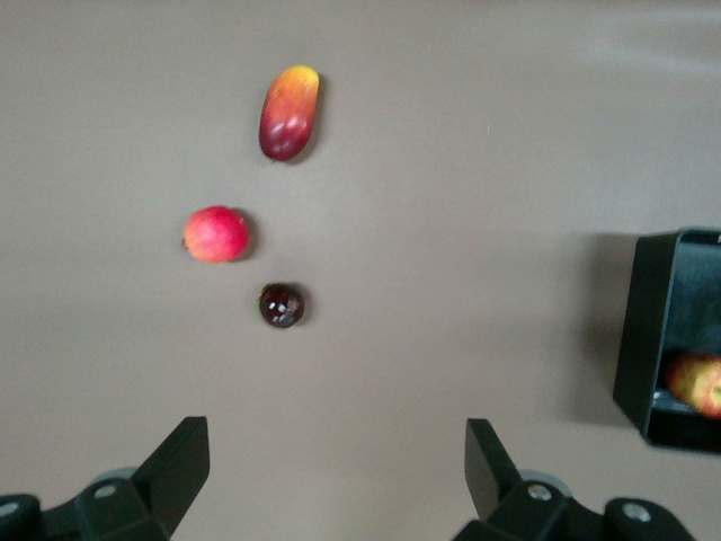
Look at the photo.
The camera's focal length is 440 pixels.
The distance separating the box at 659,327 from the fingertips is 17.5 inches.
